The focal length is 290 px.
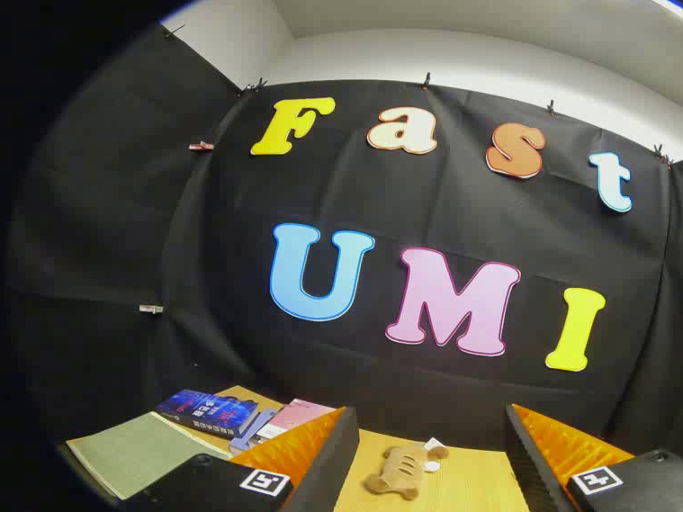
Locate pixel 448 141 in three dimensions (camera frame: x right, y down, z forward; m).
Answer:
(0.326, -0.455, 0.888)

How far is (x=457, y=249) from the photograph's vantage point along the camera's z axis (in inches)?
32.30

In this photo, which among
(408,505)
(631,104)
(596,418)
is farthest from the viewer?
(631,104)

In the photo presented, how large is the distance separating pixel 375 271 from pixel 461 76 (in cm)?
102.7

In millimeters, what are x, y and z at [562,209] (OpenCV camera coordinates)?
(683, -200, 741)

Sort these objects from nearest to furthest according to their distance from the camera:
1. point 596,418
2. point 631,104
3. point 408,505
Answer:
point 408,505, point 596,418, point 631,104

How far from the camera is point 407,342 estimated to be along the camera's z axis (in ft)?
2.671

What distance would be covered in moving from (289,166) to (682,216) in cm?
154.0

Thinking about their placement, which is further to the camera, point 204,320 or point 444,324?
point 204,320

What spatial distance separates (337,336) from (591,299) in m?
0.829

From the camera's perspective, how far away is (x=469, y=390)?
0.728 metres

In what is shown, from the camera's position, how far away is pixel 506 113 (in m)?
0.855

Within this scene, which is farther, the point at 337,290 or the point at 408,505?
the point at 337,290

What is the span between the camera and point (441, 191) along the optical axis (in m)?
0.866

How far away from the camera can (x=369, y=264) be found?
2.933 ft

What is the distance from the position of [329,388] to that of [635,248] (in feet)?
3.926

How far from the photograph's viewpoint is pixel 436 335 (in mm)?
789

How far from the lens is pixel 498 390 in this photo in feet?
2.302

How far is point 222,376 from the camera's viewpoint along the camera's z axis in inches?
42.37

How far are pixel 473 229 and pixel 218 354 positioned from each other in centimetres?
110.1

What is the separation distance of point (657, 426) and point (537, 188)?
1152mm

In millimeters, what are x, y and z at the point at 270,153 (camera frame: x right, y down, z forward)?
(-317, -474, 1126)

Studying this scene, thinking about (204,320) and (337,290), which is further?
(204,320)
